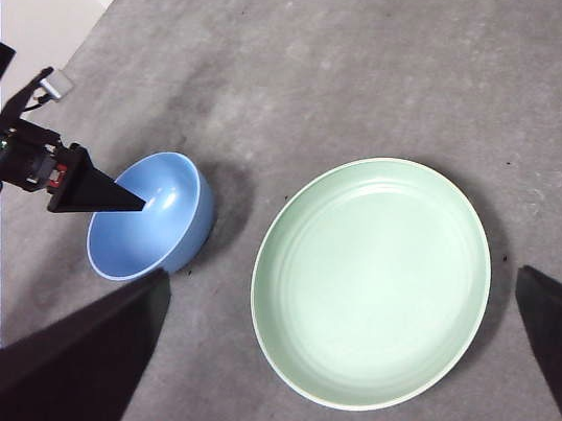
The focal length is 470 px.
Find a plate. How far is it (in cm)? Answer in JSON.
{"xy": [371, 280], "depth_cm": 38.4}
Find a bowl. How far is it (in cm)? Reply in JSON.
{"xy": [151, 215], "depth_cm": 50.7}
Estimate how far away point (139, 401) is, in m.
0.420
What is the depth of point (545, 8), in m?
0.451
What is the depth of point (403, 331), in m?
0.354
